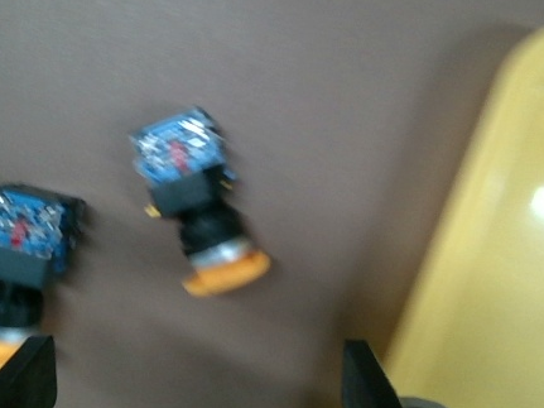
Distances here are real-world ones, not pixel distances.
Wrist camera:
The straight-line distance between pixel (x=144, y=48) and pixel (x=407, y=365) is 185 millimeters.
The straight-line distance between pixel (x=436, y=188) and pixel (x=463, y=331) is 70 millimeters.
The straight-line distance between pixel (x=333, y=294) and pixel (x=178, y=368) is 84 millimeters.
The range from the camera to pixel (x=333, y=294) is 239 millimeters.
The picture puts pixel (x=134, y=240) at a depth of 234 millimeters.
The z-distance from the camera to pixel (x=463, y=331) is 242 millimeters.
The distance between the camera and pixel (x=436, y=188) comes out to 234 millimeters.
